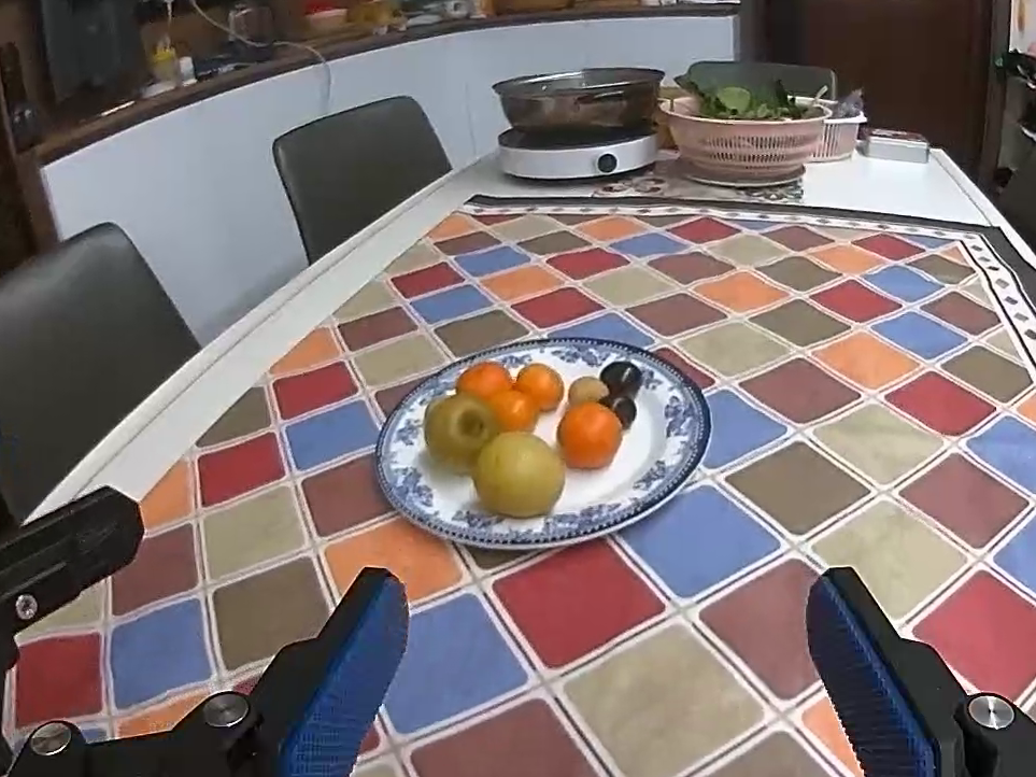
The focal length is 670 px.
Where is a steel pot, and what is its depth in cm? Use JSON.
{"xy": [599, 98], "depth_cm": 84.3}
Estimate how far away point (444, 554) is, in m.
0.359
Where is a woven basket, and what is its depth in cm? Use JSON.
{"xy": [761, 151], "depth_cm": 82.8}
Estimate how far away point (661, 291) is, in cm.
62.3
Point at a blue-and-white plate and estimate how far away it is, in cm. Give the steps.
Pixel: (665, 442)
Edges: (376, 467), (709, 420)
Size in pixels = √((709 - 376)² + (467 - 420)²) = 336 px
Real size ≈ 21.6 cm
Distance = focal length × real size / size in pixels = 670 × 21.6 / 336 = 43.1 cm
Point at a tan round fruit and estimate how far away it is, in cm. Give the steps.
Pixel: (516, 477)
Edges: (472, 475), (565, 475)
Size in pixels = 565 - 472 = 93 px
Real size ≈ 5.1 cm
Distance = focal length × real size / size in pixels = 670 × 5.1 / 93 = 36.7 cm
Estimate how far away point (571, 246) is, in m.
0.733
